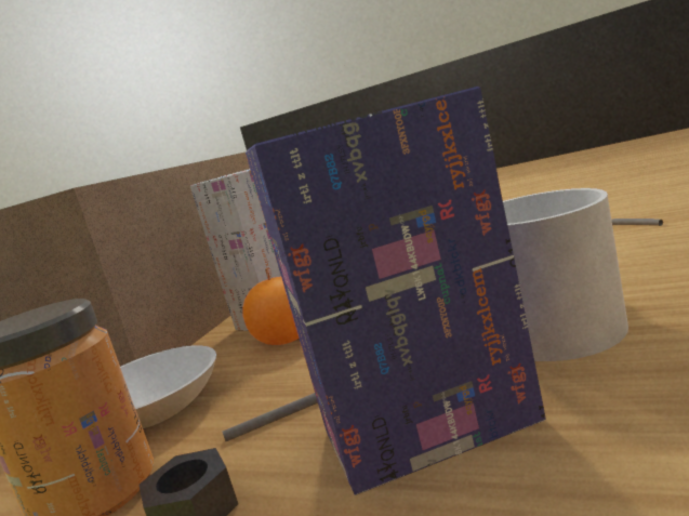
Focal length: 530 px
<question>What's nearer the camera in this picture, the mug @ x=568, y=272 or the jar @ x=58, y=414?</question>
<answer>jar</answer>
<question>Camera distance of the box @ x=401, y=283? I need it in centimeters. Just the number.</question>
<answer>22.5</answer>
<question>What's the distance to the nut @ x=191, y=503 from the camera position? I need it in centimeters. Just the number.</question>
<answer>22.9</answer>
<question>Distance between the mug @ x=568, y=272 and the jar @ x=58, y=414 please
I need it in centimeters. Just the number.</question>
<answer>27.1</answer>
